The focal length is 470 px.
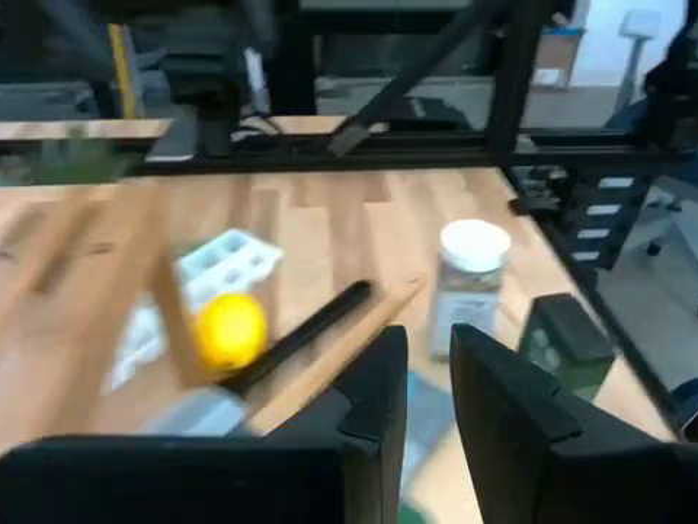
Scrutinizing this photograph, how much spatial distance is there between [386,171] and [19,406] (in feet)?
1.727

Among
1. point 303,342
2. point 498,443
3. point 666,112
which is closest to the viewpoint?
point 498,443

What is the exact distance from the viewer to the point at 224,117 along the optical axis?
22.57 inches

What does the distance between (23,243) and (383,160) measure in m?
0.466

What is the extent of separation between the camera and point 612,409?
337mm

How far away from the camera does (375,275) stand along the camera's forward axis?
45.7 cm

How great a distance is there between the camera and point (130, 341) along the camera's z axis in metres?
0.371

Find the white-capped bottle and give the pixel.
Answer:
(470, 284)

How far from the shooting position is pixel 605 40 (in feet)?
8.726

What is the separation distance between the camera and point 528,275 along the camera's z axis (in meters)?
0.457

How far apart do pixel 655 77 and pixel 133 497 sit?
768mm

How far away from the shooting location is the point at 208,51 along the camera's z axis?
513 mm

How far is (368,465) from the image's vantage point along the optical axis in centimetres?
5.0

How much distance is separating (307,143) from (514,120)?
10.59 inches

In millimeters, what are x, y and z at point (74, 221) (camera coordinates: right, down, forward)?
(-128, -19, 225)

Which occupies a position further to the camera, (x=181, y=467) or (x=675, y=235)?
(x=675, y=235)

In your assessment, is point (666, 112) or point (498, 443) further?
point (666, 112)

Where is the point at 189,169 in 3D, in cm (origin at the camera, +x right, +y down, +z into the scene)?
(-20.1, -11.7, 60.7)
